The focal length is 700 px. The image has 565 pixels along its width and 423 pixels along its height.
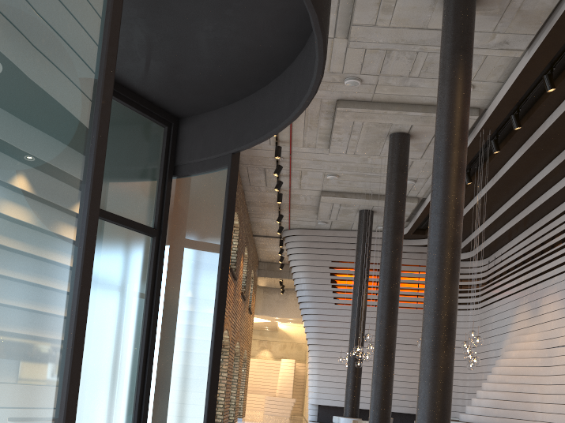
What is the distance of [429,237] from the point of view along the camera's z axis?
8128 millimetres

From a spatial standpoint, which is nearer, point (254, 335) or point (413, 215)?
point (413, 215)

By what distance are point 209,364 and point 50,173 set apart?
2299mm

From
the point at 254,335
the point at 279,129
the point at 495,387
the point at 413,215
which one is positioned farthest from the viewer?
the point at 254,335

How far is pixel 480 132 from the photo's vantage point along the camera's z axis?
1254 centimetres

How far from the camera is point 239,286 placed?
18.8 meters

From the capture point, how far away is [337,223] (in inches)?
803

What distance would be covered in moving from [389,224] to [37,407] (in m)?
11.5

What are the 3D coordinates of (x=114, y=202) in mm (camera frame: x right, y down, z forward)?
(-879, -49, 3664)

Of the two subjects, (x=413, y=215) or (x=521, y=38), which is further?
(x=413, y=215)

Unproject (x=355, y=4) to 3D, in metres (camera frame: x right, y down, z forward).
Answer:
(0.89, -2.51, 9.10)

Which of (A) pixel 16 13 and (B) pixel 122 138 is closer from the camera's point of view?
(A) pixel 16 13

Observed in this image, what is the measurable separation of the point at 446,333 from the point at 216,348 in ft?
15.6

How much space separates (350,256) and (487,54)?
11.5 metres

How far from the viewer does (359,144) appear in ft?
45.1

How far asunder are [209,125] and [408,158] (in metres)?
9.44

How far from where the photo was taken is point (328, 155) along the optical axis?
1484cm

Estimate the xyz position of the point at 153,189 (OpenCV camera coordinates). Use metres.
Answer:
(-0.72, -0.13, 3.94)

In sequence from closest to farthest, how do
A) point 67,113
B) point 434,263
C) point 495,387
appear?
1. point 67,113
2. point 434,263
3. point 495,387

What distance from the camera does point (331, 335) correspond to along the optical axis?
67.8 feet

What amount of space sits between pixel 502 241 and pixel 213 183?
15.2m

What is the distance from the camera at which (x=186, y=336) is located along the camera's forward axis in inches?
147

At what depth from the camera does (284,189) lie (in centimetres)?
1751
